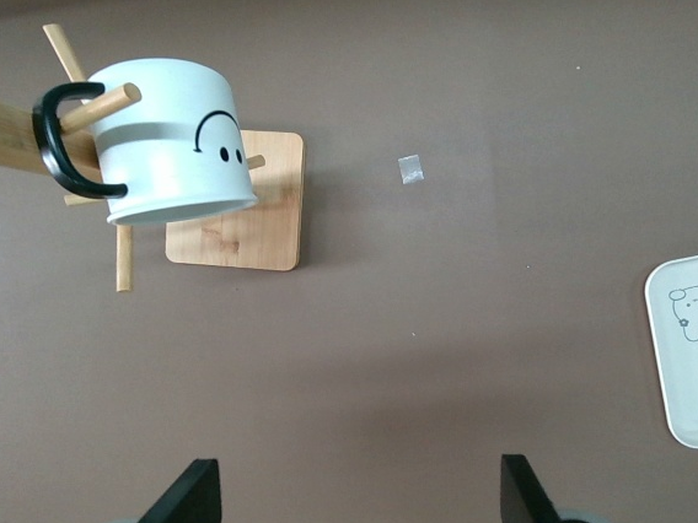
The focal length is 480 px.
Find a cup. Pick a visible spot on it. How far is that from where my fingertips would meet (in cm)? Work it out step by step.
Where the fingertips would meet: pixel (363, 467), depth ≈ 16.4 cm
Cup: pixel (172, 150), depth ≈ 25.8 cm
Ahead = object depth − fingertip depth = 25.8 − 16.4 = 9.4 cm
Right of the fingertips ≈ -11.0 cm
Down from the fingertips ≈ -13.7 cm
Straight-line distance = √(ahead² + right² + down²) = √(9.4² + (-11.0)² + (-13.7)²) = 19.9 cm
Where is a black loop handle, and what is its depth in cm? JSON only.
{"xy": [54, 156], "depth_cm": 23.1}
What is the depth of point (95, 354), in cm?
59.0
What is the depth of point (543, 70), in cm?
53.0
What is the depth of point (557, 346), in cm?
54.9
